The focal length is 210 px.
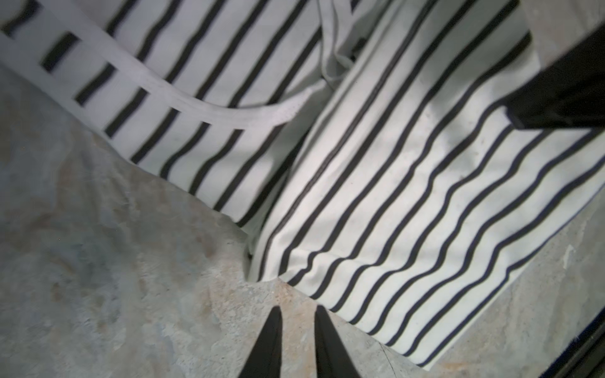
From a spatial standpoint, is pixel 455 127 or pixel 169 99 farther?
pixel 455 127

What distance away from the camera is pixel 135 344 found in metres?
0.150

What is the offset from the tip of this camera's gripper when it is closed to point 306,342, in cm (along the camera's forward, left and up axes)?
(7.6, -0.5, -6.4)

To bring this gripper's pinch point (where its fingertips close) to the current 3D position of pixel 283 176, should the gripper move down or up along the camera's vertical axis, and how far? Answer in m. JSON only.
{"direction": "up", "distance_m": 0.059}

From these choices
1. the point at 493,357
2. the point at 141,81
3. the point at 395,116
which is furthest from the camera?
the point at 493,357

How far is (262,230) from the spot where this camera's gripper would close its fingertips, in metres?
0.063

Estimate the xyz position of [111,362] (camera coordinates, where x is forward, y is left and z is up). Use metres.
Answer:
(0.150, 0.134, -0.114)

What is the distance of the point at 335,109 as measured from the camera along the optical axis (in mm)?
139

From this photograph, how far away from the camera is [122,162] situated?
12.9 centimetres

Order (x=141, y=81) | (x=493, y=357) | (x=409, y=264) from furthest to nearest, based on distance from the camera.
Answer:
(x=493, y=357)
(x=409, y=264)
(x=141, y=81)

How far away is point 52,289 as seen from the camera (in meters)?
0.136

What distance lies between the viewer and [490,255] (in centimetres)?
17.8

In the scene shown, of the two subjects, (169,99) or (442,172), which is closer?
(169,99)

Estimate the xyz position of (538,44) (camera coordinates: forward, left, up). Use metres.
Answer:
(0.152, -0.173, 0.099)

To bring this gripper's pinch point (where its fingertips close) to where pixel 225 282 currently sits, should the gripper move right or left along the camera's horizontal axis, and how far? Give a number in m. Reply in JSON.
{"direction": "left", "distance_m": 0.053}

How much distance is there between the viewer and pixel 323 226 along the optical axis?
5.98 inches

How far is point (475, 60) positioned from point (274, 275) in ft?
0.654

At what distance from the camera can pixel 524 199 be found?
172 mm

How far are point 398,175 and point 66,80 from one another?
20.9cm

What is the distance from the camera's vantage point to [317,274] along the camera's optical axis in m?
0.160

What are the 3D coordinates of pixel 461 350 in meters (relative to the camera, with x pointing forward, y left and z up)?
(0.196, -0.151, -0.138)

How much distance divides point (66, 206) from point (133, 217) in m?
0.037

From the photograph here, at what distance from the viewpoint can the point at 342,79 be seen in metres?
0.137

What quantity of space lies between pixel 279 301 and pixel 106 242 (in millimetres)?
121

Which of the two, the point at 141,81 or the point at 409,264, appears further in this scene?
the point at 409,264

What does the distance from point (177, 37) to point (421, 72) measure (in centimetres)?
15.3

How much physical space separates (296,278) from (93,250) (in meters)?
0.134
